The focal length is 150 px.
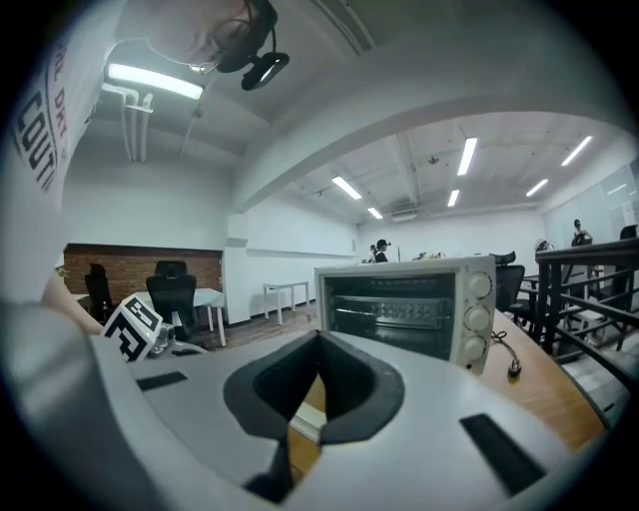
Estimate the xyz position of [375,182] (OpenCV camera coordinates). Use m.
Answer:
(1.620, -2.216, 4.099)

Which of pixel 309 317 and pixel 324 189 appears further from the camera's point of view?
pixel 324 189

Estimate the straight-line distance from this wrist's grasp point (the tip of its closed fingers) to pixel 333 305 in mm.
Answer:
343

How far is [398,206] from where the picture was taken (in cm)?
551.7

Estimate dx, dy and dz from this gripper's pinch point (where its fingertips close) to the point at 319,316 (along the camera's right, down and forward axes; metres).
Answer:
(0.002, 0.121, 0.305)

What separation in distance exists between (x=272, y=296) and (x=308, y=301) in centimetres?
83.7

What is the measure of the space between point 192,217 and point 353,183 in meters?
4.062

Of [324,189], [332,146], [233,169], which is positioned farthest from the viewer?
[324,189]

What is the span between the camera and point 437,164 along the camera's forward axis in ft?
10.326

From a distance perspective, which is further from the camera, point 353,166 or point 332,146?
point 353,166

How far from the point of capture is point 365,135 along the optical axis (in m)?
1.114

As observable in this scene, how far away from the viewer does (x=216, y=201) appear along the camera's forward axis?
2.408 meters

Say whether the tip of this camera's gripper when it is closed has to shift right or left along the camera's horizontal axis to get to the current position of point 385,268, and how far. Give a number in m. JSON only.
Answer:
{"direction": "right", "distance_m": 0.146}

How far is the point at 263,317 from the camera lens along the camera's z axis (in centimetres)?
301.5

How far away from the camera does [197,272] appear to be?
222.8 centimetres

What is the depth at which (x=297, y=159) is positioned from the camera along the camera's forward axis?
1.501m

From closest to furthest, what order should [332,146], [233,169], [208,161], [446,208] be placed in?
[332,146], [208,161], [233,169], [446,208]

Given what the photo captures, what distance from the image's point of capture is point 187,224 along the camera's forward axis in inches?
80.12

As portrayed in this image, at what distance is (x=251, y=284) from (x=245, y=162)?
241.5cm

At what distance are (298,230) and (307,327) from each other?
2.499m

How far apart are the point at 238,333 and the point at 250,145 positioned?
3.338m

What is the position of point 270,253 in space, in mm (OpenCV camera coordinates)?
(-1192, -70, 3366)

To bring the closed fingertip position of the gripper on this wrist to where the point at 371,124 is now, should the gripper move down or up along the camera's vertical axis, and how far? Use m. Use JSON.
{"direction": "up", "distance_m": 1.164}

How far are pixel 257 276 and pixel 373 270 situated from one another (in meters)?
3.172

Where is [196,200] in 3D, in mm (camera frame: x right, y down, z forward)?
(-2235, -998, 2132)

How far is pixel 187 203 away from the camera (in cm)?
201.7

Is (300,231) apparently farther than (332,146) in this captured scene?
Yes
